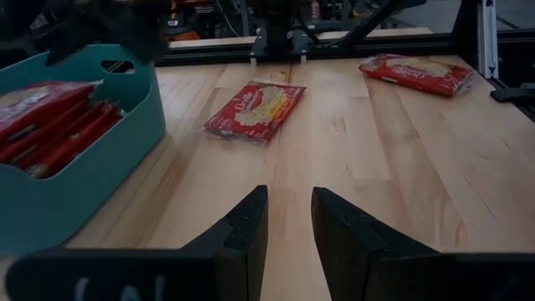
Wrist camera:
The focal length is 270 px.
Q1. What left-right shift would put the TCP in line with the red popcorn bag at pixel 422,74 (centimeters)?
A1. Roughly 24.3 cm to the right for the red popcorn bag at pixel 422,74.

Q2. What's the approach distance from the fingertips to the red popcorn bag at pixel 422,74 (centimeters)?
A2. About 36.9 cm along the axis.

